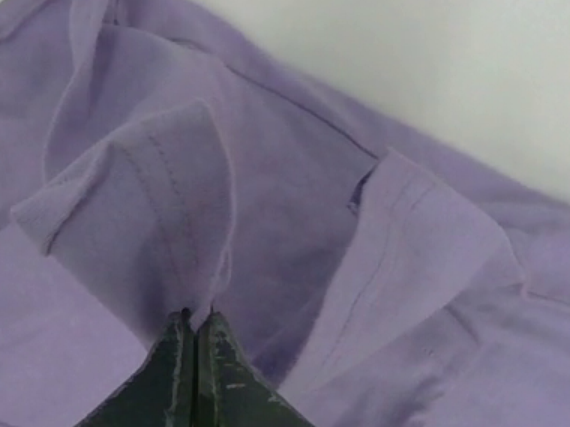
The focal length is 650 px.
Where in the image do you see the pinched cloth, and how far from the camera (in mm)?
[153,210], 169 mm

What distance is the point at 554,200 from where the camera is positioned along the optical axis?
312 millimetres

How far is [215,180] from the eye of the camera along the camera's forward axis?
0.174 m

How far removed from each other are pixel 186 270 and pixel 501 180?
0.606 ft

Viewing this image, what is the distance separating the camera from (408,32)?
29.3 cm

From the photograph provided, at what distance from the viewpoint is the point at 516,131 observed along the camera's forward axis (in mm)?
306

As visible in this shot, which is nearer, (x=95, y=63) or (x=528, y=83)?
(x=95, y=63)

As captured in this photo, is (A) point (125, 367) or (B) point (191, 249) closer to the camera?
(B) point (191, 249)

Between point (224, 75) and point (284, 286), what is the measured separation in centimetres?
9.3

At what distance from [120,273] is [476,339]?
19.6 cm

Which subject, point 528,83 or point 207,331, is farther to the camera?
point 528,83

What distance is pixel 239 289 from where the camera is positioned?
0.280 metres

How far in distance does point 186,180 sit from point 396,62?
0.499 feet

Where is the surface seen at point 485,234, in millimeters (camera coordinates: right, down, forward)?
(71, 8, 245)

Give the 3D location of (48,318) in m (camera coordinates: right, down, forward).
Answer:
(-0.100, 0.044, 0.263)

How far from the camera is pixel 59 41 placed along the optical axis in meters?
0.258

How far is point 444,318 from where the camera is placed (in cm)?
30.2

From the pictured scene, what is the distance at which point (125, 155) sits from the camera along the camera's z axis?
0.168m
